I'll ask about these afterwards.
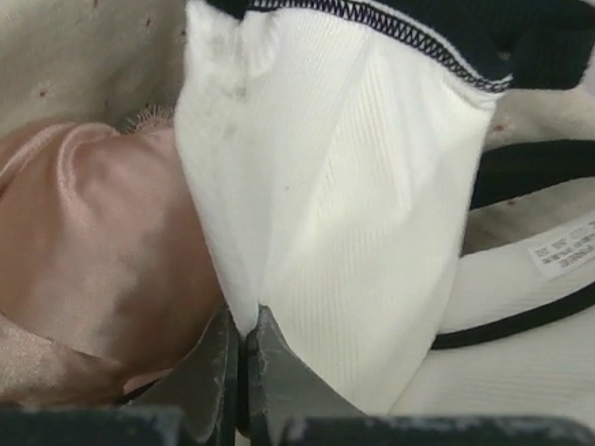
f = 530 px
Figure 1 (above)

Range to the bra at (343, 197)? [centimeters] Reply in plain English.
The photo places the bra at (343, 197) at a depth of 15.1 cm.
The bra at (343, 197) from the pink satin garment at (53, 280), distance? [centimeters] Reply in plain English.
Going straight from the bra at (343, 197) to the pink satin garment at (53, 280) covers 8.8 cm.
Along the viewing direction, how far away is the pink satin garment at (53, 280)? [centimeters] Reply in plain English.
Judging by eye, the pink satin garment at (53, 280) is 15.1 cm from the camera.
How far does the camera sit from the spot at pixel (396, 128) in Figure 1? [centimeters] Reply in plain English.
The camera sees the spot at pixel (396, 128) in Figure 1 at a depth of 15.5 cm.
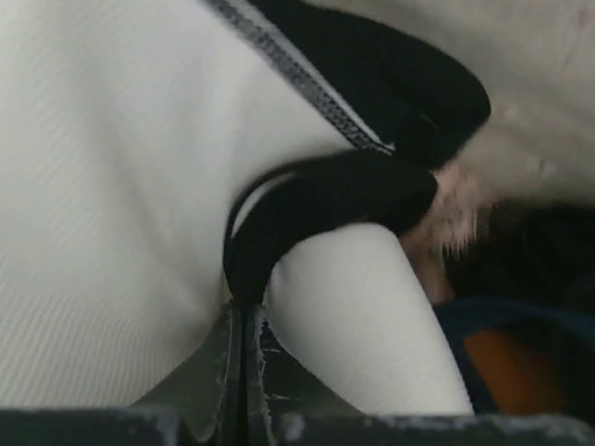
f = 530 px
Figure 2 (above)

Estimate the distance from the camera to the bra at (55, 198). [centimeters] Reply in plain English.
The camera sees the bra at (55, 198) at a depth of 11.0 cm.
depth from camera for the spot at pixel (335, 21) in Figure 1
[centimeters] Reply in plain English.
The spot at pixel (335, 21) in Figure 1 appears at a camera distance of 14.3 cm.
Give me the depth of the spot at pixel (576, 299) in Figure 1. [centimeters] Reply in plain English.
The spot at pixel (576, 299) in Figure 1 lies at roughly 14.8 cm from the camera.
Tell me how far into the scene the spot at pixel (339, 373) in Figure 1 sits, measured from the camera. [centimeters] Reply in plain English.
The z-distance from the camera to the spot at pixel (339, 373) in Figure 1 is 14.7 cm.
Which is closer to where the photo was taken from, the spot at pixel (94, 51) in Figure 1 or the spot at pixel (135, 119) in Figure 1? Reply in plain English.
Between the spot at pixel (94, 51) in Figure 1 and the spot at pixel (135, 119) in Figure 1, the one closer to the camera is the spot at pixel (94, 51) in Figure 1.
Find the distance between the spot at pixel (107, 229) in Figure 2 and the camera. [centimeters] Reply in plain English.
The spot at pixel (107, 229) in Figure 2 lies at roughly 11.7 cm from the camera.
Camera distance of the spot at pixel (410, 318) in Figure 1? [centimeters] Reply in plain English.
The distance between the lens and the spot at pixel (410, 318) in Figure 1 is 15.8 cm.
